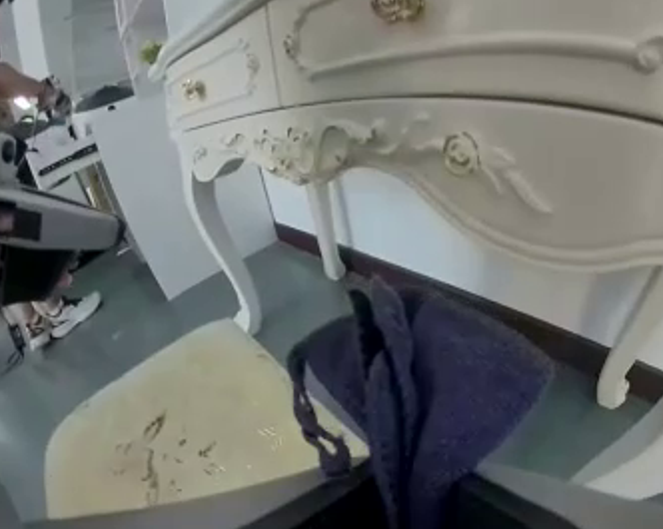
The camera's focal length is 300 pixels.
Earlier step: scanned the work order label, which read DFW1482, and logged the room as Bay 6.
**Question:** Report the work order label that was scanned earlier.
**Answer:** DFW1482

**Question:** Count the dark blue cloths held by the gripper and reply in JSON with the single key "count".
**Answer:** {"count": 1}

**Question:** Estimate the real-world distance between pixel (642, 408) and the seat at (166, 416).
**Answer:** Pixel (642, 408) and the seat at (166, 416) sit about 90.2cm from each other.

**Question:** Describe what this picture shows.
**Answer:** A gripper holds a dark blue cloth near a cream-colored seat with dark marks on it, in front of an ornate white table with carved drawers.

